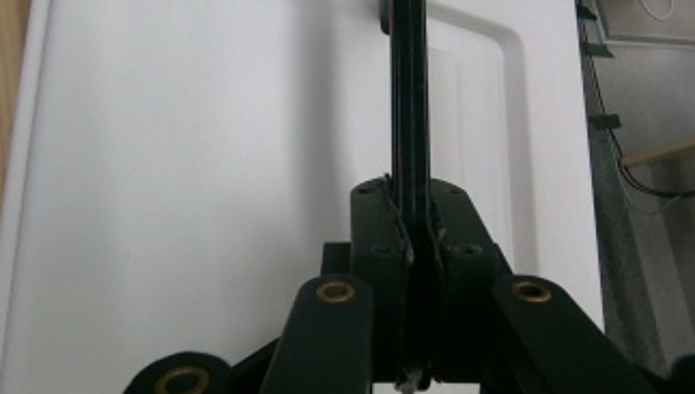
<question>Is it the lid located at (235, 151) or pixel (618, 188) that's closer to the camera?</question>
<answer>lid located at (235, 151)</answer>
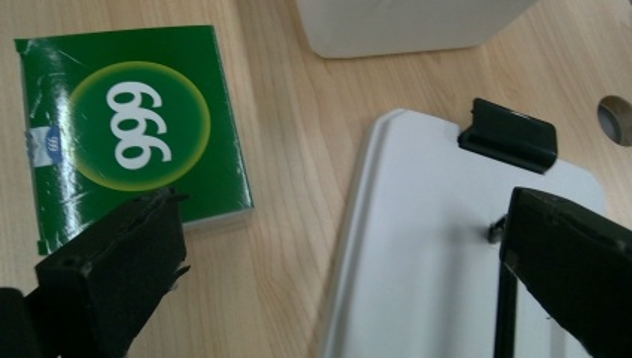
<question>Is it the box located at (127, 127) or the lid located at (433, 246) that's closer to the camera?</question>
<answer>box</answer>
